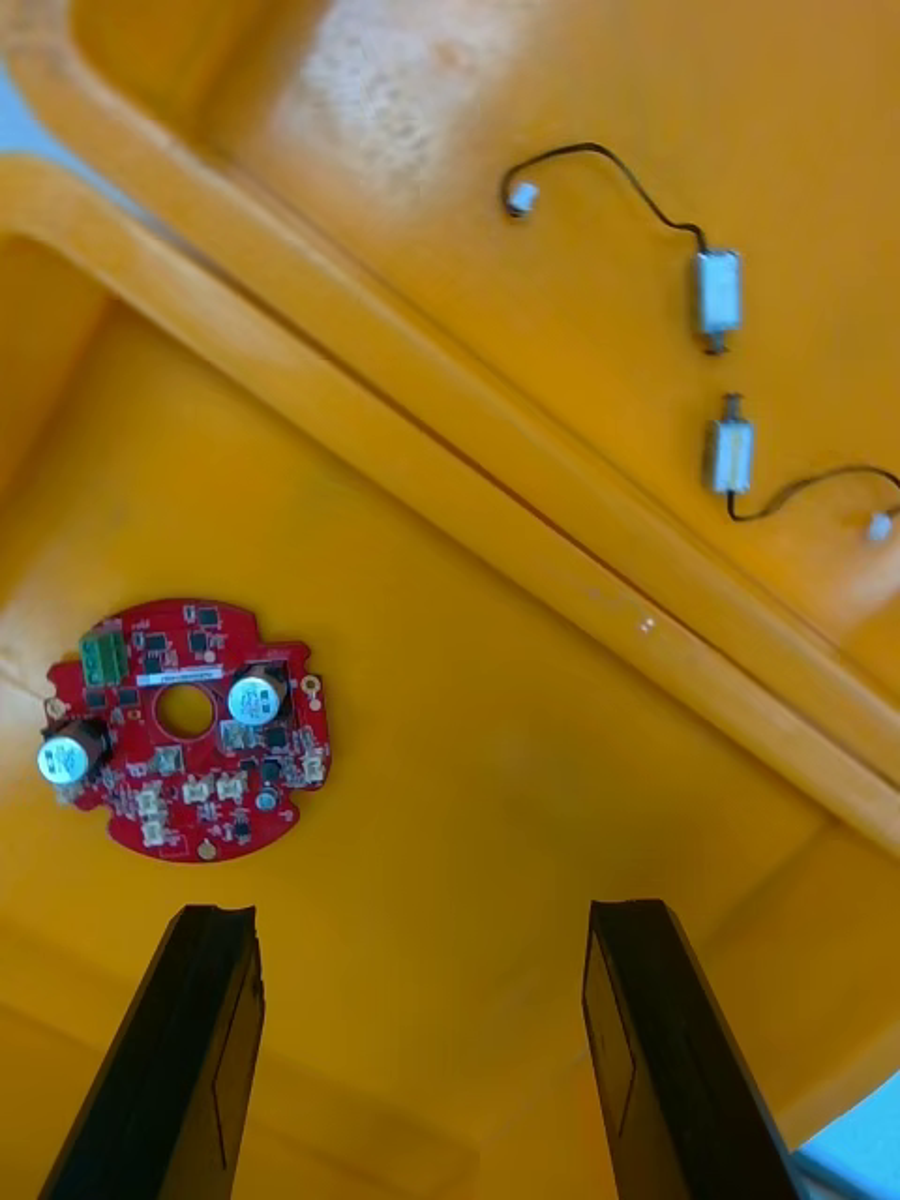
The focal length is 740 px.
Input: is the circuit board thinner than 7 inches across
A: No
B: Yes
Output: B: Yes
